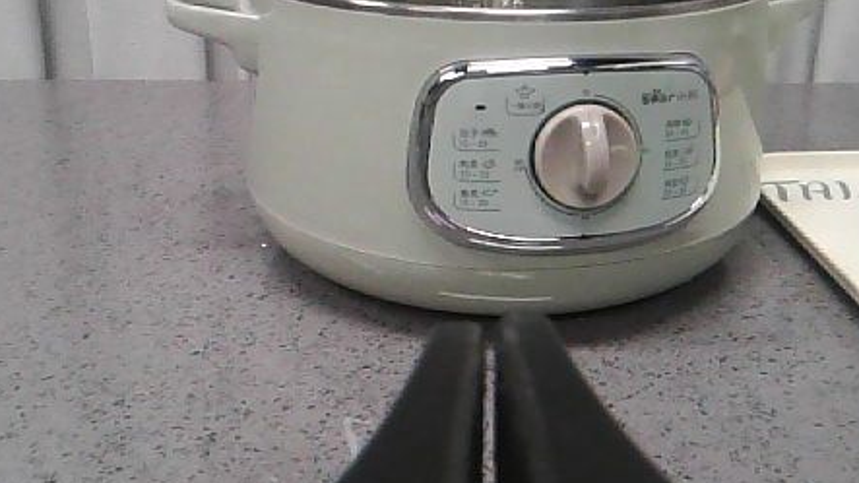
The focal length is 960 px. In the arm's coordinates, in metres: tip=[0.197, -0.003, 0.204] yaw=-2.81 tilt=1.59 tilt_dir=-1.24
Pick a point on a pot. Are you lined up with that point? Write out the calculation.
Pot: pixel (507, 123)
Where the gripper would land if lowered vertically: below the picture
Offset right in the picture ≈ 0.012 m
Offset up in the picture ≈ 0.223 m
Picture right, in the arm's axes = (cos(yaw), sin(yaw)) = (cos(-2.81), sin(-2.81)) = (-0.946, -0.326)
Picture up, in the arm's axes = (-sin(yaw), cos(yaw)) = (0.326, -0.946)
Move = offset right * picture right + offset up * picture up = 0.012 * (-0.946, -0.326) + 0.223 * (0.326, -0.946) = (0.061, -0.215) m
Goal = tip + move = (0.197, -0.003) + (0.061, -0.215) = (0.258, -0.218) m
Distance to move = sqrt(0.061^2 + (-0.215)^2) = 0.223 m
Lined up (within 0.02 m)? 0.223 >= 0.02, so no
